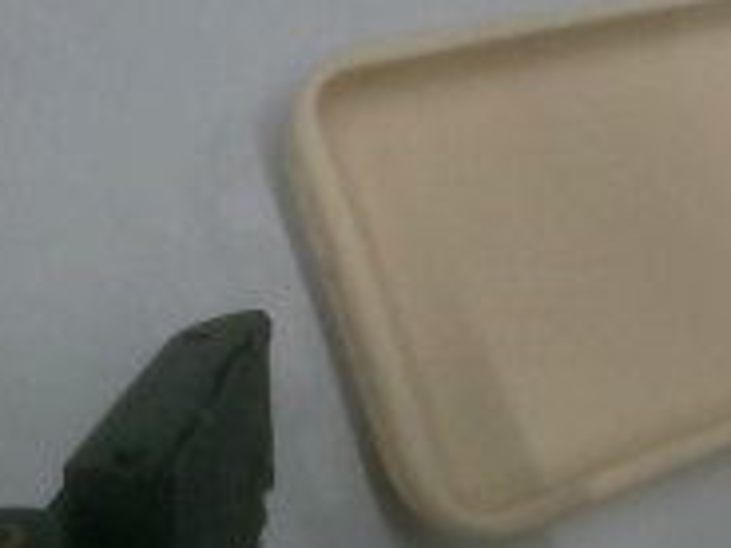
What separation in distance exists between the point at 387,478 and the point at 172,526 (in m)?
0.075

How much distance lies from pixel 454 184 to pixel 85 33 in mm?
66

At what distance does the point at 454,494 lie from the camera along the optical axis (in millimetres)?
139

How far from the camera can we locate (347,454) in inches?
5.41

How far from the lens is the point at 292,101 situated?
0.152m

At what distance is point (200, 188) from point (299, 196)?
0.053 feet

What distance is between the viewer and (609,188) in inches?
6.34

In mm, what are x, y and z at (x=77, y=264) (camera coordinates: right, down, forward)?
(-44, -1, 136)

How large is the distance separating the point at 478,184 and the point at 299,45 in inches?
1.57

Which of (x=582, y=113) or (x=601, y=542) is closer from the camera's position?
(x=601, y=542)

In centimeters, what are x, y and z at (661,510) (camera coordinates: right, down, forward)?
(5.2, 4.2, 14.6)

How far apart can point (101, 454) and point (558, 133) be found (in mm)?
117

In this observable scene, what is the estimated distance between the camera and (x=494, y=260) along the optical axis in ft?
0.499

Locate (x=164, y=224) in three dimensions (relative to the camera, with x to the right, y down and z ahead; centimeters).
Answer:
(-3.2, -0.8, 14.1)

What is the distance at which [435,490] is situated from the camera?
0.131 m

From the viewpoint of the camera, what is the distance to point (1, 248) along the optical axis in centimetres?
13.5

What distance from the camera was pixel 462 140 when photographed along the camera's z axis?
157 mm

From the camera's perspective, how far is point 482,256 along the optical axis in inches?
5.97

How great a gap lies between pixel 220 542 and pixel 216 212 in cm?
7.5

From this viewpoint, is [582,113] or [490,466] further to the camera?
[582,113]
